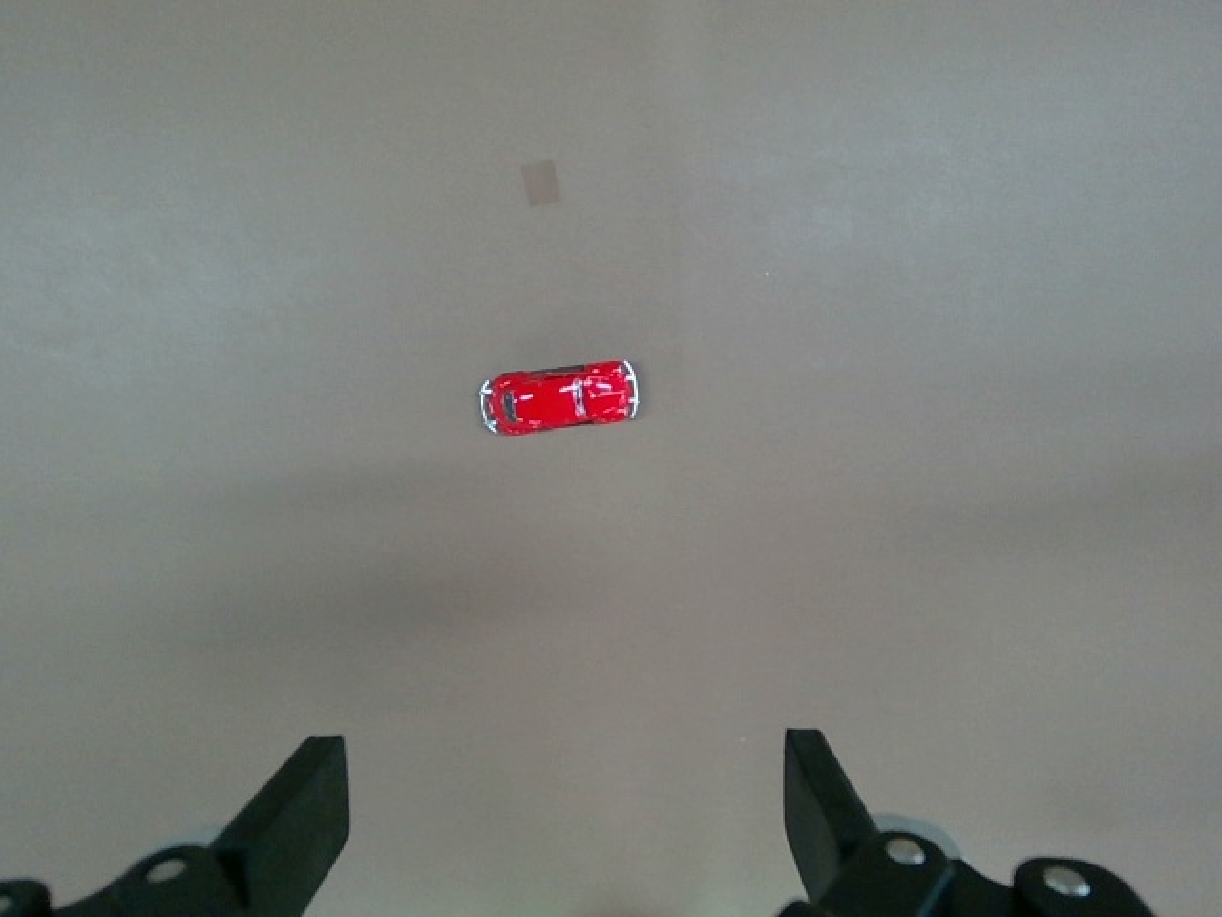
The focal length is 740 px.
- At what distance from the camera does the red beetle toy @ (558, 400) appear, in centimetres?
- ~53.9 centimetres
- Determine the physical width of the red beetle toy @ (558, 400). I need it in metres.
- ~0.042 metres
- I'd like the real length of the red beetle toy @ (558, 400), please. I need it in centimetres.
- ~12.2 centimetres
